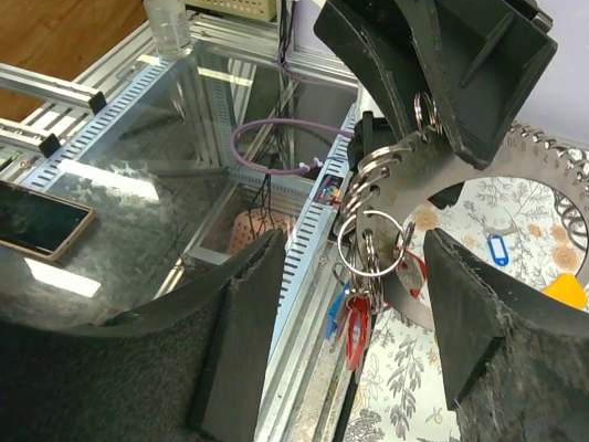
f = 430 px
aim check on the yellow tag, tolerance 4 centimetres No
